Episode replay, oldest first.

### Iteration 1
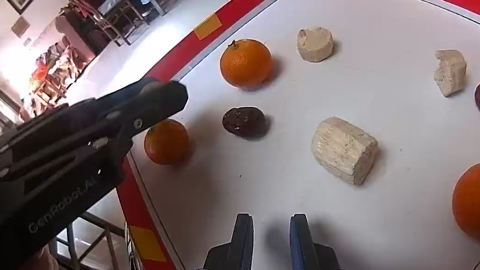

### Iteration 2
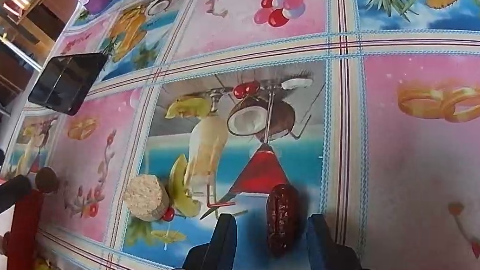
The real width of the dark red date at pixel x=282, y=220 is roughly 16 millimeters.
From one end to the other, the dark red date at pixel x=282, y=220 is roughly 34 millimeters.
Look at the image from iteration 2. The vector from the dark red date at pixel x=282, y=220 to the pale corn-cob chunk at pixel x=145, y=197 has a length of 81 millimeters.
